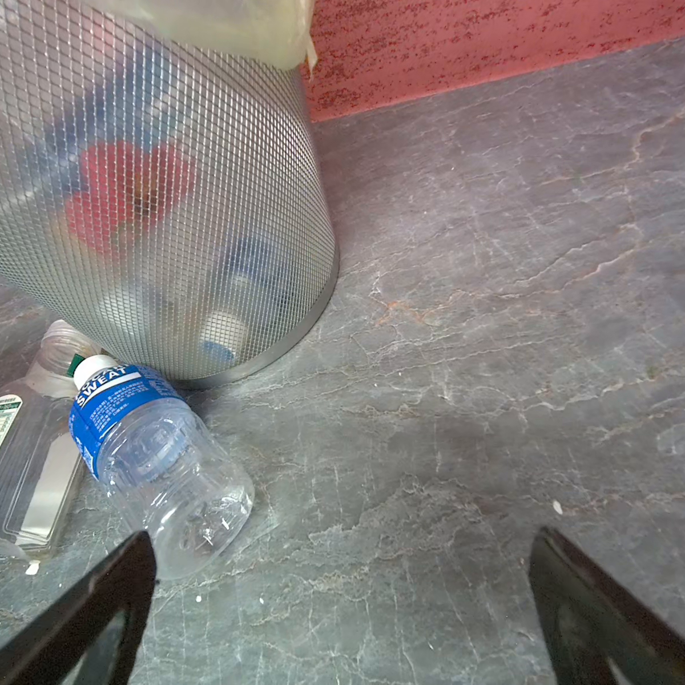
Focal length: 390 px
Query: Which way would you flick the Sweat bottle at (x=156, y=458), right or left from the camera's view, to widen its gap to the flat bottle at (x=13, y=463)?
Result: Right
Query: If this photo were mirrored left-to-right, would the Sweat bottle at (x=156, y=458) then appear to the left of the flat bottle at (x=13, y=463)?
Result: Yes
